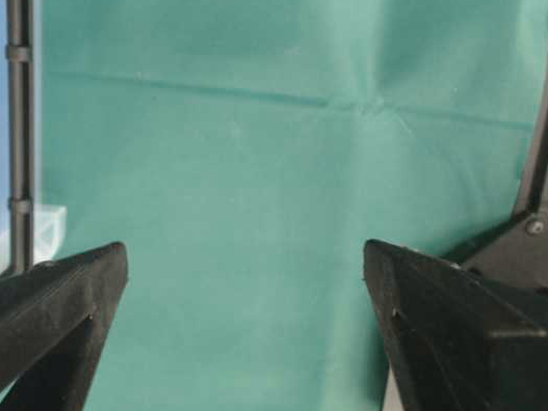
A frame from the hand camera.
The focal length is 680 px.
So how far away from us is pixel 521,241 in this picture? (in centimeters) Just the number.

36.4

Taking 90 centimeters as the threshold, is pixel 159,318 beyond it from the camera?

no

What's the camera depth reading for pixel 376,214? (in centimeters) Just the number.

38.0

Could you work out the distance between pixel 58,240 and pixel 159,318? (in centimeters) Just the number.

7.5

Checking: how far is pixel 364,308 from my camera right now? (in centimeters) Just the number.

39.6

